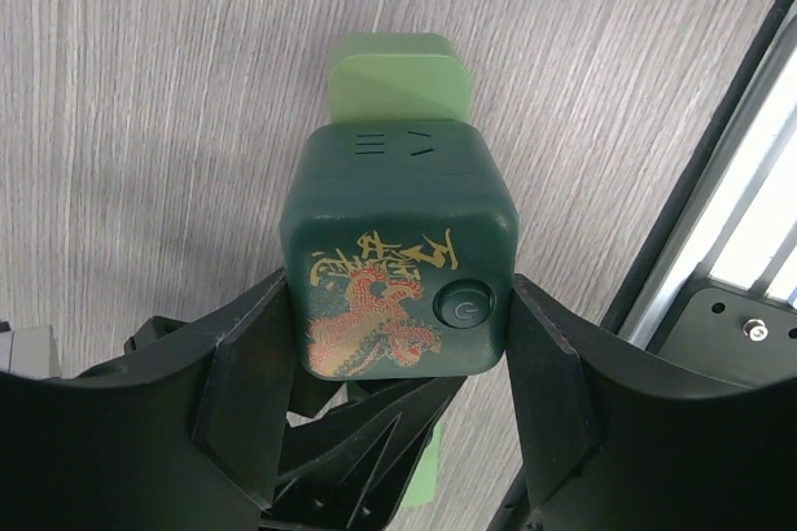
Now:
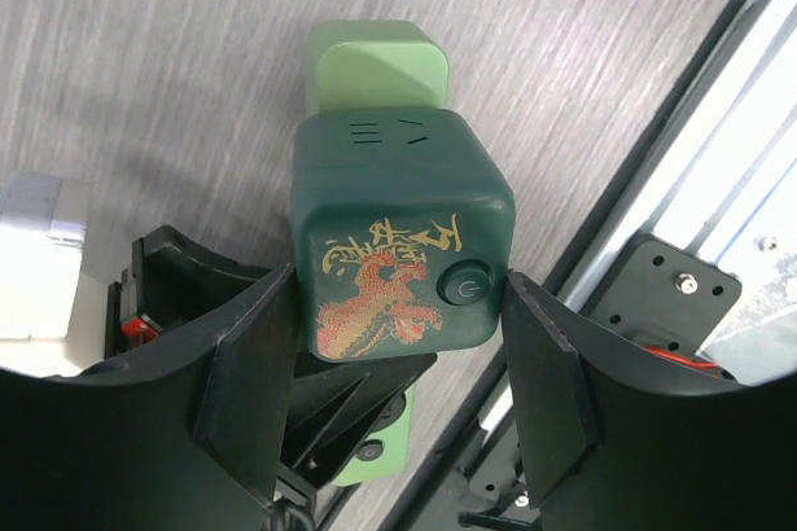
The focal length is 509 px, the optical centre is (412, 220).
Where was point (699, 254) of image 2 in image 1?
[768, 294]
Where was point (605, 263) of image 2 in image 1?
[657, 315]
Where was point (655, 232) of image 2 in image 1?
[712, 275]
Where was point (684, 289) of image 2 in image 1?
[753, 336]
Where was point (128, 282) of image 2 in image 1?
hidden
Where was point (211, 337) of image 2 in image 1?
on the gripper
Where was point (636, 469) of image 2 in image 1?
on the gripper
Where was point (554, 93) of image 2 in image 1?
[576, 147]
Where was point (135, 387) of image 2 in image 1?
on the gripper
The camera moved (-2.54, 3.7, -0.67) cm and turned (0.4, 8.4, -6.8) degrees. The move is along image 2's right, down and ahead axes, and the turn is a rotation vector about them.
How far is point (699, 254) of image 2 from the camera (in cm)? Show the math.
Match in image 1: (768, 294)
Lens distortion: small
Without the rotation = (768, 294) rotated by (-0.4, -8.4, 6.8) degrees = (657, 325)
Disparity in y = 325 − 254 = 71 px
Pixels from centre = 325 − 220 = 105 px
Depth = (focal length × move down − pixels from centre × move ahead) ÷ disparity = (509 × 3.7 − 105 × (-0.67)) ÷ 71 = (1883.3 − (-70.35)) ÷ 71 = 1953.65 ÷ 71 = 27.5 cm
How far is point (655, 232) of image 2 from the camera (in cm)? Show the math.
Match in image 1: (712, 275)
Lens distortion: small
Without the rotation = (712, 275) rotated by (-0.4, -8.4, 6.8) degrees = (611, 303)
Disparity in y = 303 − 232 = 71 px
Pixels from centre = 303 − 220 = 83 px
Depth = (focal length × move down − pixels from centre × move ahead) ÷ disparity = (509 × 3.7 − 83 × (-0.67)) ÷ 71 = (1883.3 − (-55.61)) ÷ 71 = 1938.91 ÷ 71 = 27.3 cm
